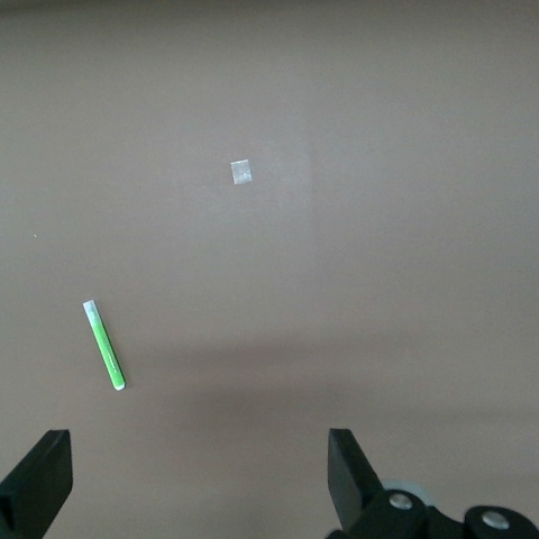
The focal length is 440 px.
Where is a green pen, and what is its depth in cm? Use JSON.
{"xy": [91, 309], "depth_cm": 61.0}
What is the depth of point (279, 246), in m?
0.587
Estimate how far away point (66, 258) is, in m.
0.612
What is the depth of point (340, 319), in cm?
58.8
